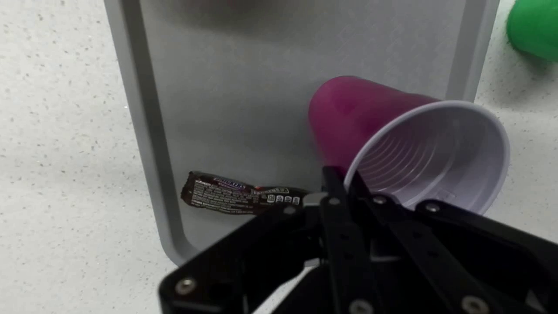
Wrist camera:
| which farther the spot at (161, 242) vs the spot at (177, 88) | The spot at (161, 242). |
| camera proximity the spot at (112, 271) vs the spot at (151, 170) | The spot at (151, 170). |
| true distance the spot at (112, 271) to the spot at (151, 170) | 15cm. |
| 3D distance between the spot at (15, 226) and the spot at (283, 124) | 27cm. |
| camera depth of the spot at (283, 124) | 30cm. |
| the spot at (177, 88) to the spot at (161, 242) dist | 16cm. |
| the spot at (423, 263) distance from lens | 8cm. |
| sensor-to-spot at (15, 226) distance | 31cm. |
